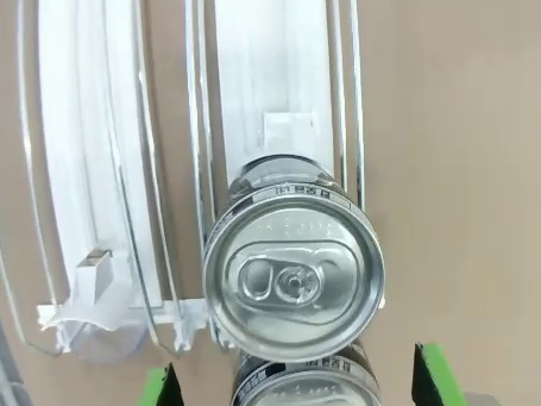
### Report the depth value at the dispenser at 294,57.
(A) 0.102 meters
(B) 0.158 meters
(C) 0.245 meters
(C) 0.245 meters

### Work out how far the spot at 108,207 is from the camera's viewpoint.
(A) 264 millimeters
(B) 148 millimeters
(A) 264 millimeters

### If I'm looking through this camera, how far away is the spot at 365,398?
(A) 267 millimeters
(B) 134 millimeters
(B) 134 millimeters

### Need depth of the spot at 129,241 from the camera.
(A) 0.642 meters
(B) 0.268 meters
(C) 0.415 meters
(B) 0.268 meters

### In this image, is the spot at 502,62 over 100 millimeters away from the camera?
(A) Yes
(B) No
(A) Yes

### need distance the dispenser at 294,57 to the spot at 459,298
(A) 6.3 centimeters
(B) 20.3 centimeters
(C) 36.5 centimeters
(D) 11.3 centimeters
(B) 20.3 centimeters

